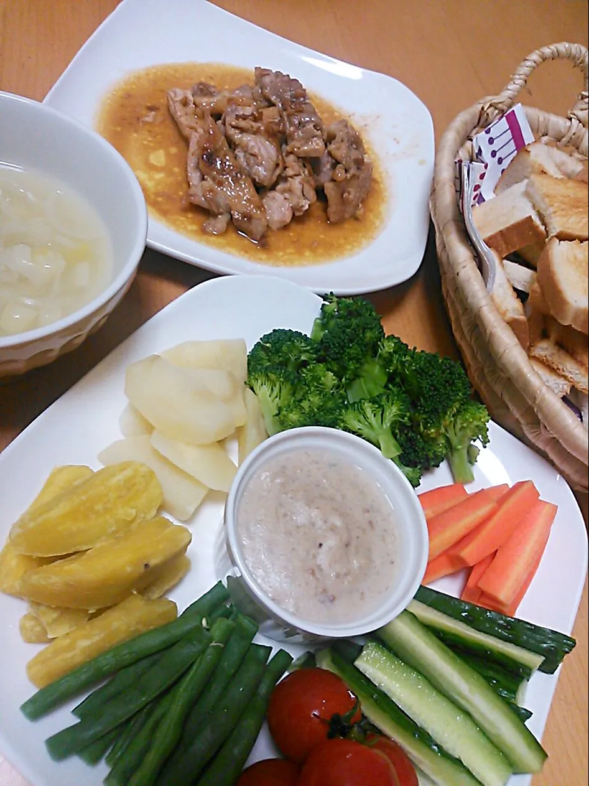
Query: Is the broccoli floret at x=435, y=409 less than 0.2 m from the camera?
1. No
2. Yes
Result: 1
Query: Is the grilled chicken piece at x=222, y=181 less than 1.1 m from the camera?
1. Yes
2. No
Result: 1
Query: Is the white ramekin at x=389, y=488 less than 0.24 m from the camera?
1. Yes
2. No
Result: 2
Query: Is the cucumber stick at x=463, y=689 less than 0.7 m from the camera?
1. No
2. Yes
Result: 2
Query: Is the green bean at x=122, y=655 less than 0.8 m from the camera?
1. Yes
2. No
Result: 1
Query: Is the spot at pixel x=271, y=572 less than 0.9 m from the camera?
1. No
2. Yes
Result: 2
